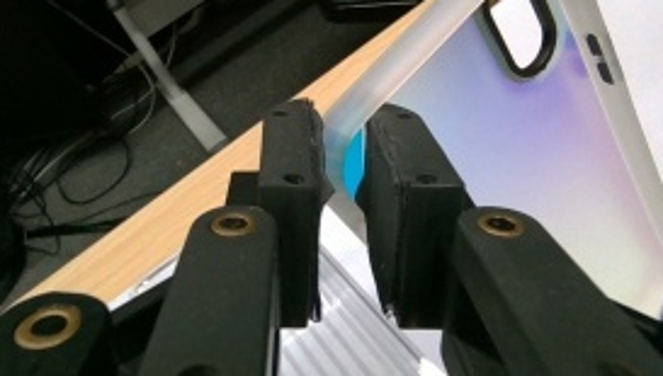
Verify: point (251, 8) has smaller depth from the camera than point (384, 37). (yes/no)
no
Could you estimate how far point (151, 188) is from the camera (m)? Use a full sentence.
Point (151, 188) has a depth from the camera of 1.464m.
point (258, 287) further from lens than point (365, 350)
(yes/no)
no
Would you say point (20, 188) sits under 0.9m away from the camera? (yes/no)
no
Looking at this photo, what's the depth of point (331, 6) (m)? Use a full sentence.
Relative to the camera, point (331, 6) sits at a depth of 1.021m.
